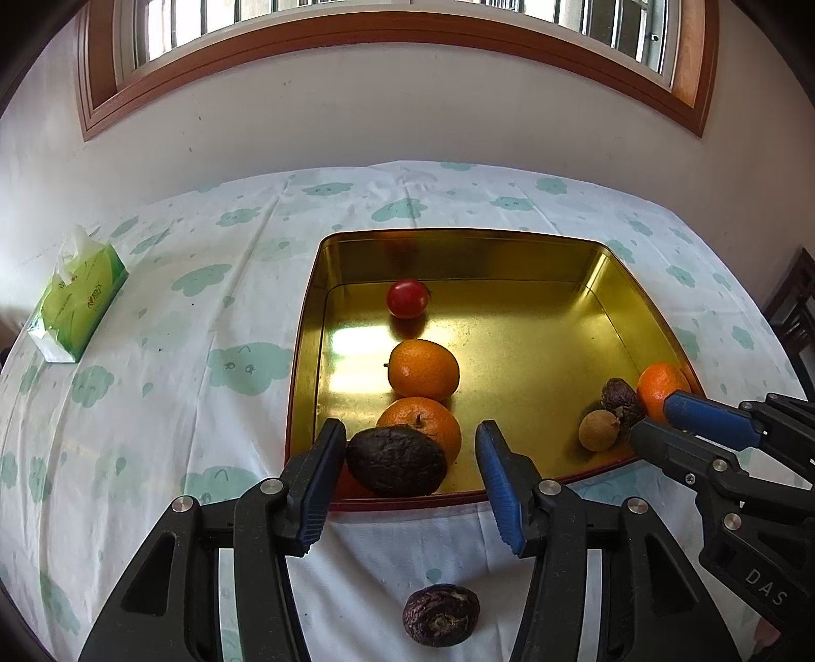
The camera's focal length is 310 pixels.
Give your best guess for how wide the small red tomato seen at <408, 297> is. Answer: 2.9 cm
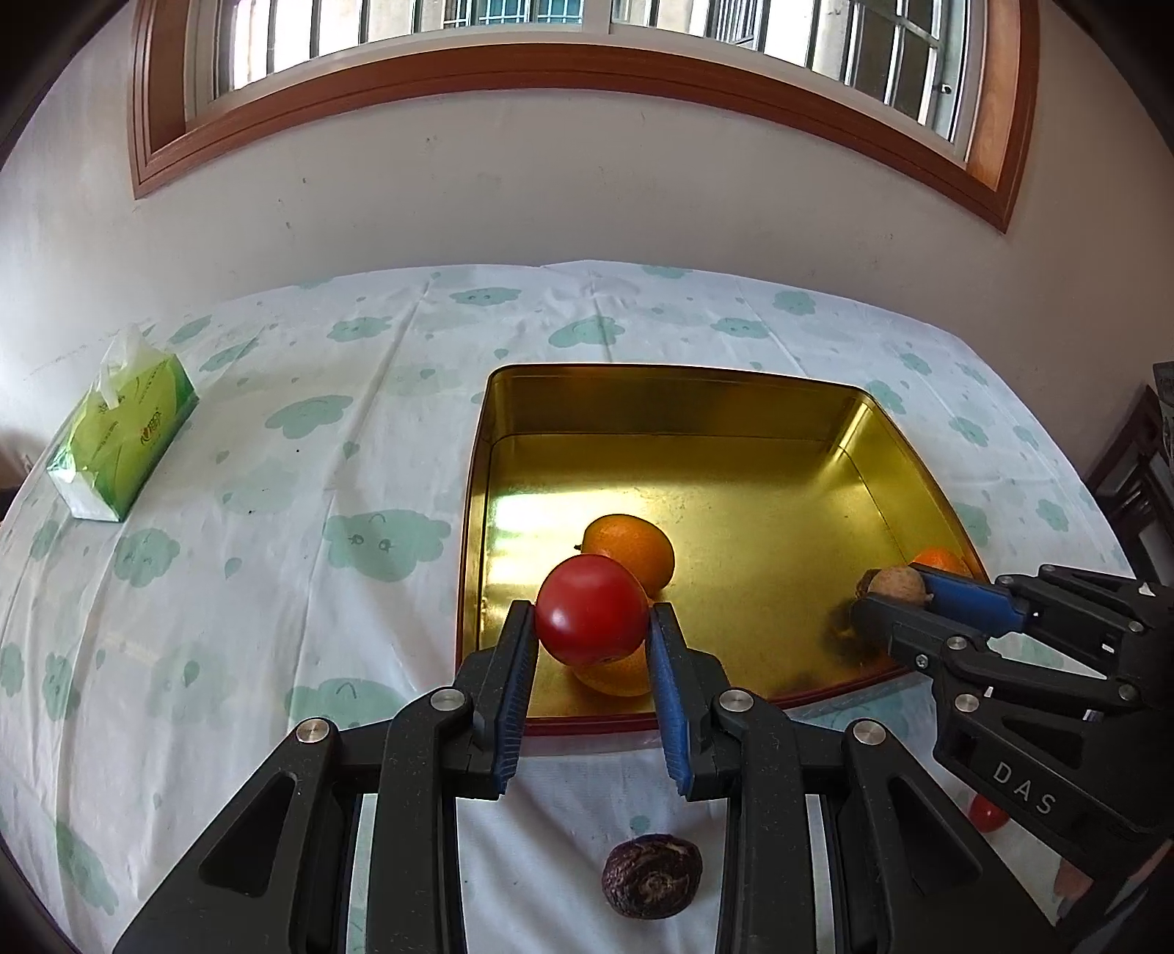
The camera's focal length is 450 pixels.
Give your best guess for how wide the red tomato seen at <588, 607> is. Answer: 2.9 cm
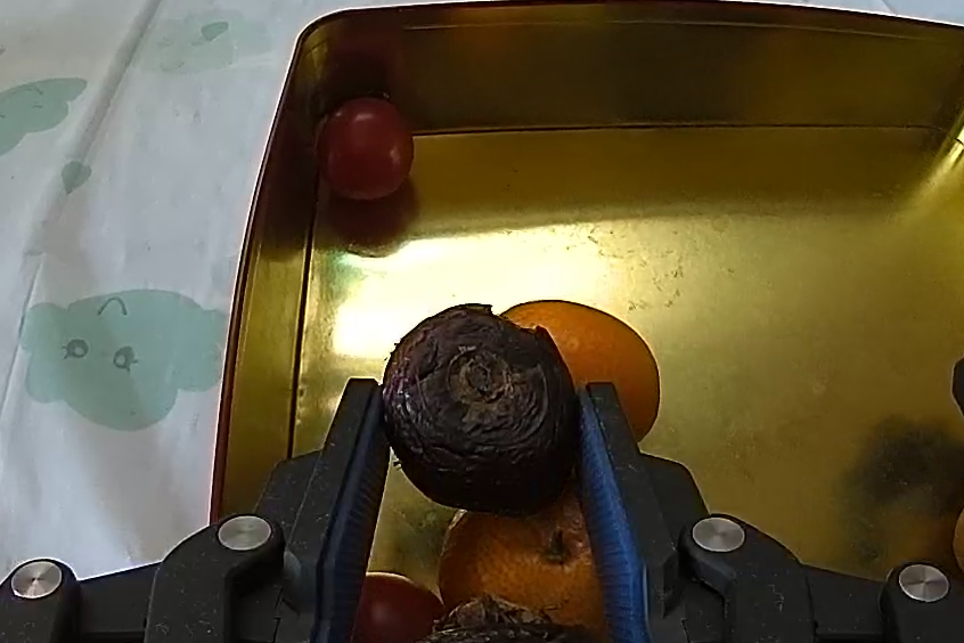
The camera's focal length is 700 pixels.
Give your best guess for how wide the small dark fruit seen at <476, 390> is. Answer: 3.1 cm
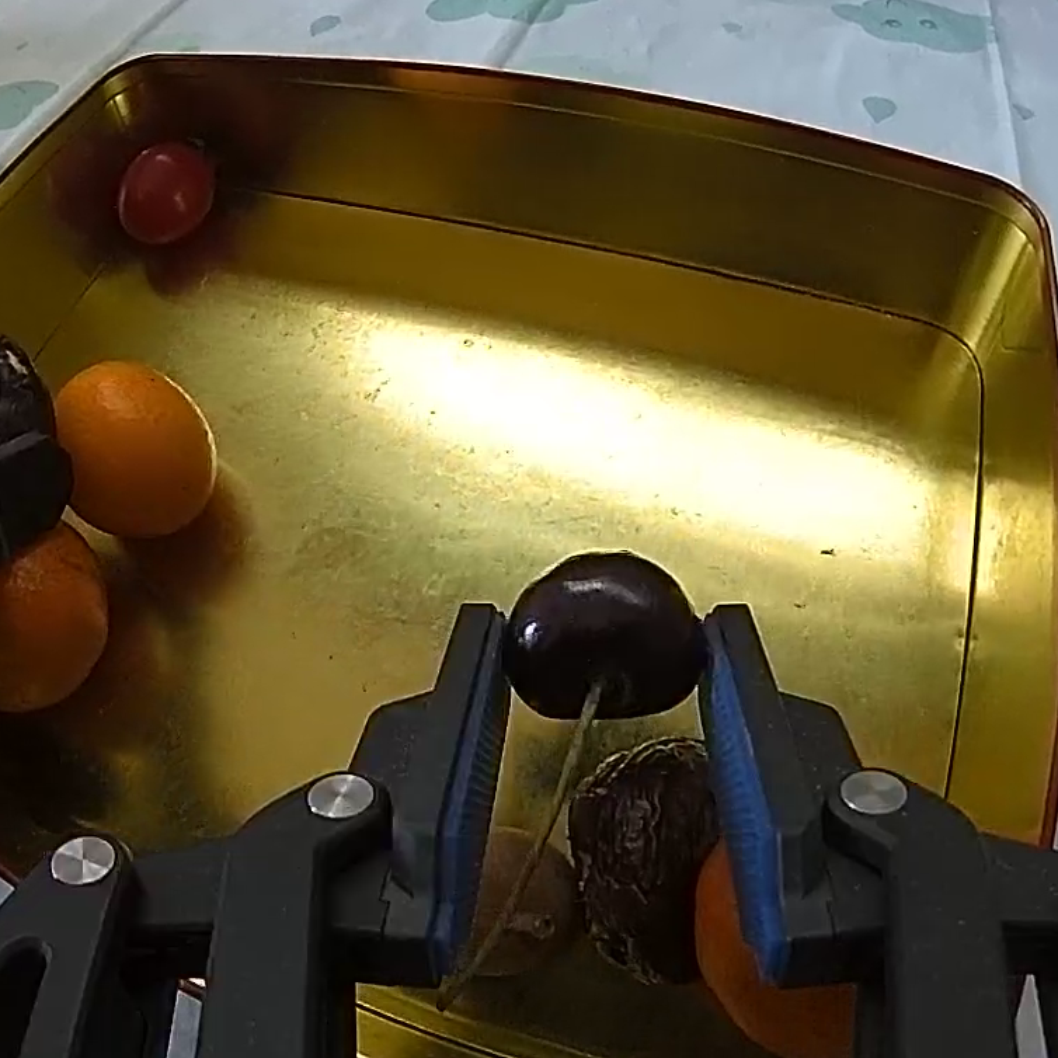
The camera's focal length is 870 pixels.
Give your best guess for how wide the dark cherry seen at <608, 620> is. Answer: 2.6 cm
